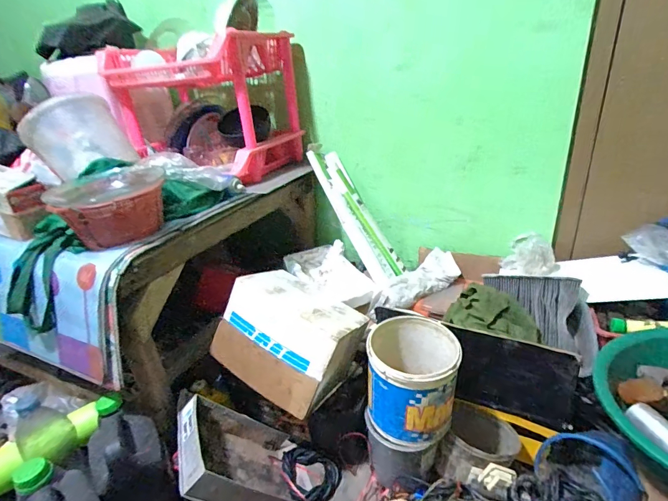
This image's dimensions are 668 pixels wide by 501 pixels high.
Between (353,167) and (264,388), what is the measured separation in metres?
0.67

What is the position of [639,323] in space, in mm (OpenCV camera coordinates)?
(637, 153, 776)

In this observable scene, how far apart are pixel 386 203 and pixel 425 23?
478mm

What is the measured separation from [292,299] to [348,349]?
0.16m

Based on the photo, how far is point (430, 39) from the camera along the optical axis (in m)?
0.85

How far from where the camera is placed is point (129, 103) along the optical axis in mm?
1053

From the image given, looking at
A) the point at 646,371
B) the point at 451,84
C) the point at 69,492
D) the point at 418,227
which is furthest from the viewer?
the point at 418,227

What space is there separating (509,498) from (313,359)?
1.503 feet

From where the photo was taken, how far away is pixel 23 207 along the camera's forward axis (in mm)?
776

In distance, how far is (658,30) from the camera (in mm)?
760

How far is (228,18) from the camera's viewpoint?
0.86m

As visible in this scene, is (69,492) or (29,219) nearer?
(69,492)

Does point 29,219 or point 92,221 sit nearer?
point 92,221

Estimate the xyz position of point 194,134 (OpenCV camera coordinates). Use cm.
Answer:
(-40.1, -33.3, 106.7)

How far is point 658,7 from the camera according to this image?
745 mm

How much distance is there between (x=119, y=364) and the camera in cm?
67.5

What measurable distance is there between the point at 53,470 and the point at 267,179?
2.446 ft

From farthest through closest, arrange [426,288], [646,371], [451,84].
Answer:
[426,288]
[451,84]
[646,371]

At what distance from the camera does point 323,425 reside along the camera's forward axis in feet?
3.06

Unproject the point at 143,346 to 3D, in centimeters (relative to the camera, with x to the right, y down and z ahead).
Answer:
(-37.7, 18.9, 73.7)

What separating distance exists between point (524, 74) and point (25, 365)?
164.1 centimetres

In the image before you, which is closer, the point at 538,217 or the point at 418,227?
the point at 538,217

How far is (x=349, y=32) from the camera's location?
2.939ft
